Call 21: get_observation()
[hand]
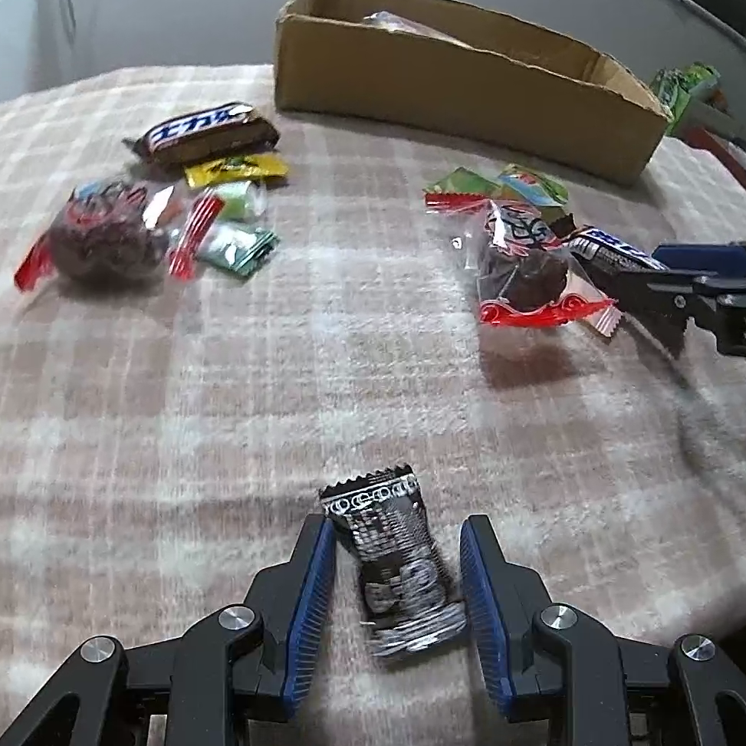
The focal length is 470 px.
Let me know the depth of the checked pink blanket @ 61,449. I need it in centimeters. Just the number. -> 11.9
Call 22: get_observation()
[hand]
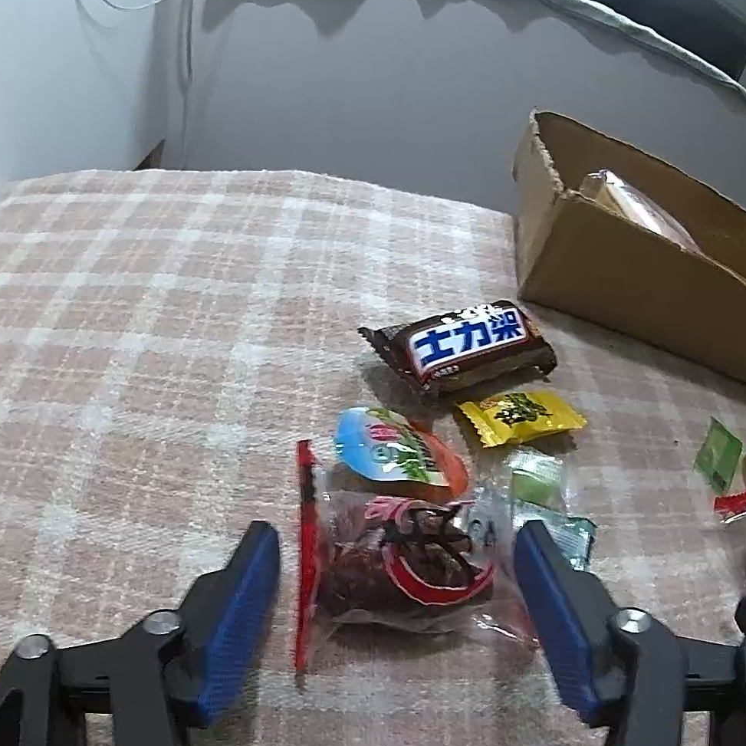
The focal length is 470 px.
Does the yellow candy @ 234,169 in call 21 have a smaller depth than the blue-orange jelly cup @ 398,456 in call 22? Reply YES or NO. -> NO
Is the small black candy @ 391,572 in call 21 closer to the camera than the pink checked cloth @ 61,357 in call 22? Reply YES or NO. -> YES
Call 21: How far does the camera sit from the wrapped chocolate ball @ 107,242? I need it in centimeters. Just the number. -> 13.4
